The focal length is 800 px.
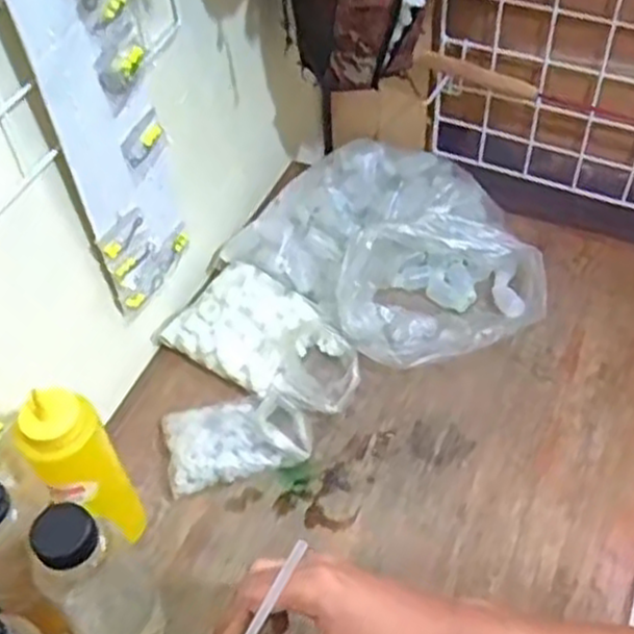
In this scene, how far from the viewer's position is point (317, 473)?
724 mm

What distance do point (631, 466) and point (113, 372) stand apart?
1.632 feet

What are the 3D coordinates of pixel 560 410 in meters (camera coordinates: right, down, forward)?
(0.230, 0.088, 0.752)

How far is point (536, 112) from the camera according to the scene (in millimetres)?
886

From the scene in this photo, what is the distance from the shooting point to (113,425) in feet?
2.573

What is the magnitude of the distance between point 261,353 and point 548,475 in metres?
0.289

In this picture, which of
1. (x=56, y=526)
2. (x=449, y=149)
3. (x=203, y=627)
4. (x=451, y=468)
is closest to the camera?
(x=56, y=526)

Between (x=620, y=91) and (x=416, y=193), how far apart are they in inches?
9.12

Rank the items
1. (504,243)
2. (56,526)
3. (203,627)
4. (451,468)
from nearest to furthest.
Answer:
(56,526) → (203,627) → (451,468) → (504,243)

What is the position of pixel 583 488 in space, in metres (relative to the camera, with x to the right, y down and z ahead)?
(0.237, 0.153, 0.708)

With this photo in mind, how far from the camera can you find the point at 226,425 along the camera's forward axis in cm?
73.3

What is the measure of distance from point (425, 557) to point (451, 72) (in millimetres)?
526

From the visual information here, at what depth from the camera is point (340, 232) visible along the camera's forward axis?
0.863m

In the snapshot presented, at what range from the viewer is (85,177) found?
609 mm

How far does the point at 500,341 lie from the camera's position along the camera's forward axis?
2.625 feet

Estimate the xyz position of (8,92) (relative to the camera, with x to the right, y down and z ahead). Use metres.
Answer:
(-0.205, -0.150, 0.534)

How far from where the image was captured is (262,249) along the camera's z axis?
850 millimetres

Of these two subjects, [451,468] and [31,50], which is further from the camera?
[451,468]

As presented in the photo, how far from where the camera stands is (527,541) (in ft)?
2.241

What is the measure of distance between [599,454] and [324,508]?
25.5 cm

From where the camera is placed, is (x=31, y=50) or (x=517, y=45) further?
(x=517, y=45)
